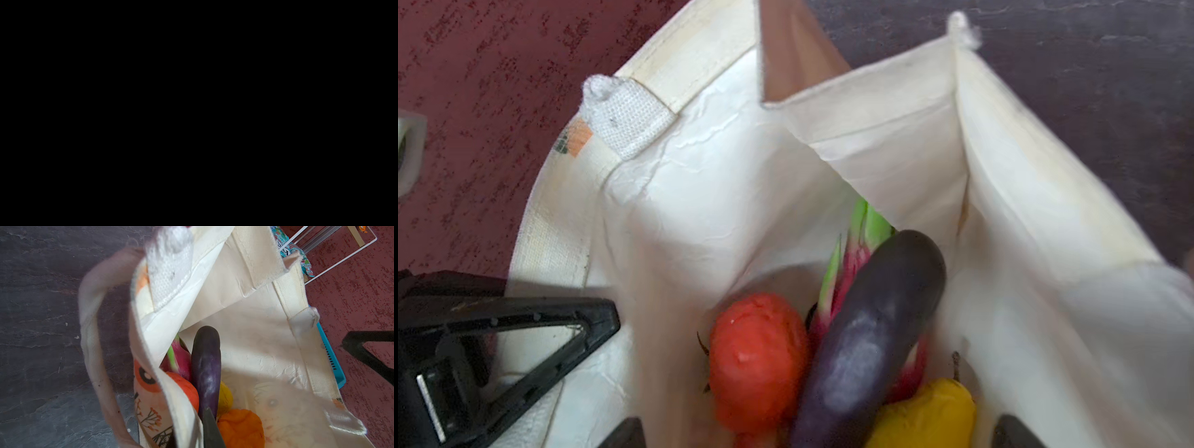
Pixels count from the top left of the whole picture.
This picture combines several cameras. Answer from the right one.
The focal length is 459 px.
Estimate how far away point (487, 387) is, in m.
0.20
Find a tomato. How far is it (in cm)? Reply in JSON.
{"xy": [757, 361], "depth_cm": 26.3}
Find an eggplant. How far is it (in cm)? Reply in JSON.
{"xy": [863, 355], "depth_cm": 24.5}
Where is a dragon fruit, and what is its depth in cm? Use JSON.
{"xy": [854, 228], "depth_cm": 32.1}
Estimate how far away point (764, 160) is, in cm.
24.5
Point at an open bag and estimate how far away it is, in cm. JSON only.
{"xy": [1048, 185], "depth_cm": 13.3}
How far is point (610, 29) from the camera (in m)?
0.61
